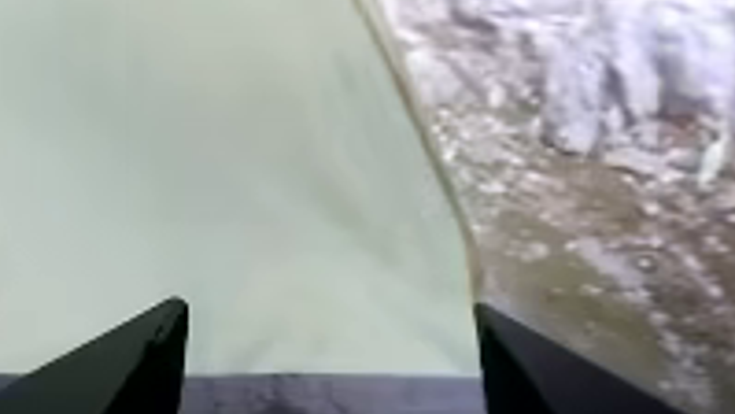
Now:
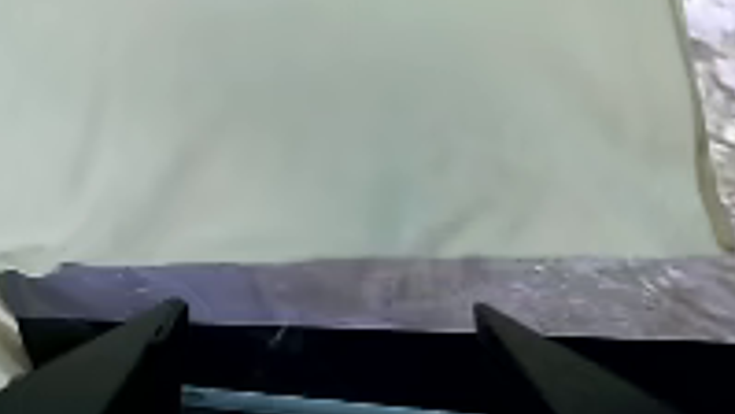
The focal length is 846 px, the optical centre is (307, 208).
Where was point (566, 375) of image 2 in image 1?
on the gripper
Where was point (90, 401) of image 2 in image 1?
on the gripper
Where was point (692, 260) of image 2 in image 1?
hidden
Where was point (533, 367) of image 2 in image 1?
on the gripper
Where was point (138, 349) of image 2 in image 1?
on the gripper
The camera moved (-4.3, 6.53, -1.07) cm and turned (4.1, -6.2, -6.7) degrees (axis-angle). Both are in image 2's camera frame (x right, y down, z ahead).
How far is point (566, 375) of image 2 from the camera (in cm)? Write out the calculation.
Match in image 1: it moves with the camera, so can't triangulate
Depth by eye ~ 15.6 cm
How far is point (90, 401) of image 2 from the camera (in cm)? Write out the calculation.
Match in image 1: it moves with the camera, so can't triangulate
Depth by eye ~ 14.3 cm
